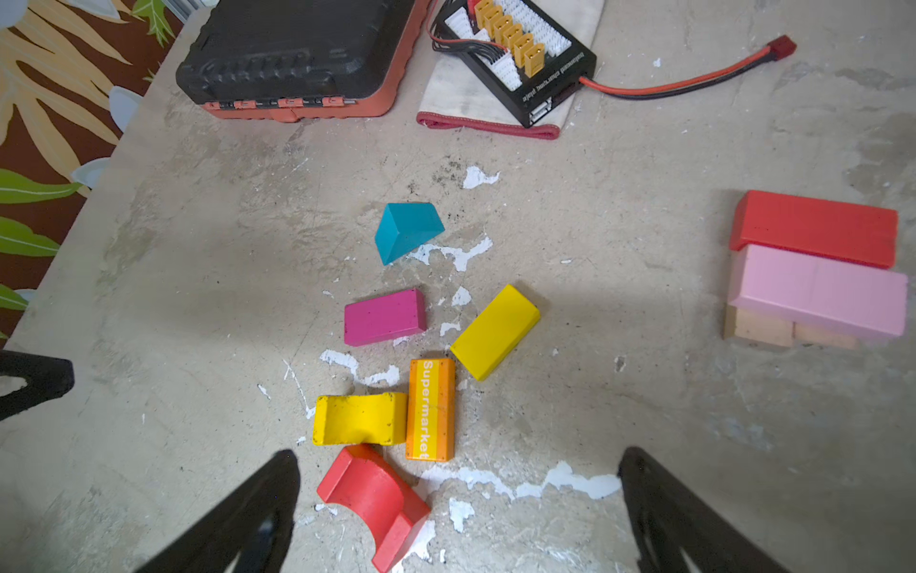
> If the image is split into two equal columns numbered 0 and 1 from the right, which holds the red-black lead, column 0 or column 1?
column 0
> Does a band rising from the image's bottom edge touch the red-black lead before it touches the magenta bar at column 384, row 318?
no
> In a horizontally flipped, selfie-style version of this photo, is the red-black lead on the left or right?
left
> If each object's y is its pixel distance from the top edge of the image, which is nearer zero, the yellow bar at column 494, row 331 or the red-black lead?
the red-black lead
